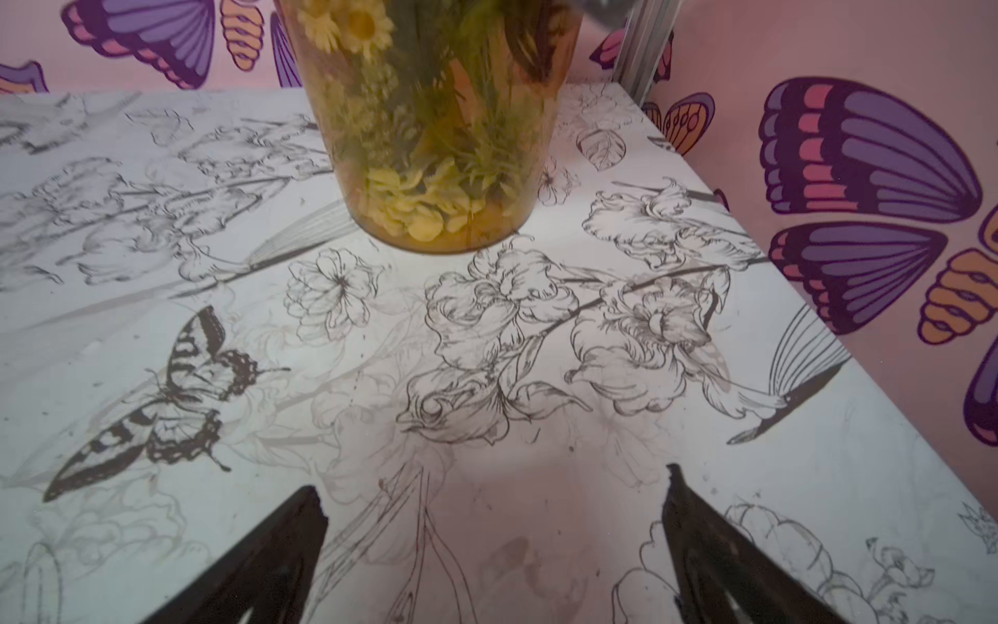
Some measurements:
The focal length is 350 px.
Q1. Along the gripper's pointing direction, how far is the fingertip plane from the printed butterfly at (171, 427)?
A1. 2.1 inches.

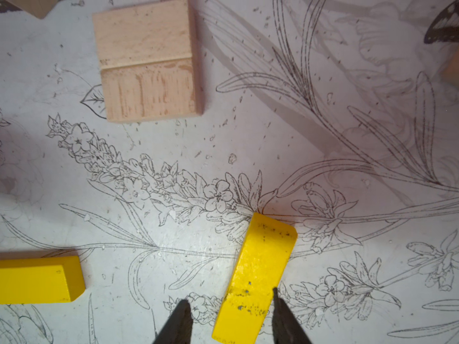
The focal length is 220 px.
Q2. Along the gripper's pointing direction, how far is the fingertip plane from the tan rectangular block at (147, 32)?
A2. 3.5 inches.

